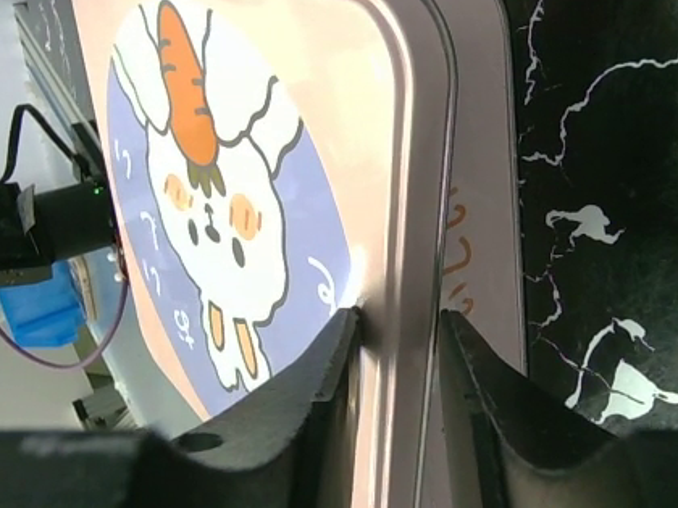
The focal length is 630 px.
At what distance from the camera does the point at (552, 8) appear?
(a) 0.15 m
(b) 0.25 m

a

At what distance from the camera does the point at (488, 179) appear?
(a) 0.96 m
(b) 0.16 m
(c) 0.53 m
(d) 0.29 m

b

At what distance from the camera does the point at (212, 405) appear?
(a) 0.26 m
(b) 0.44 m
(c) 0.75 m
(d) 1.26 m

a

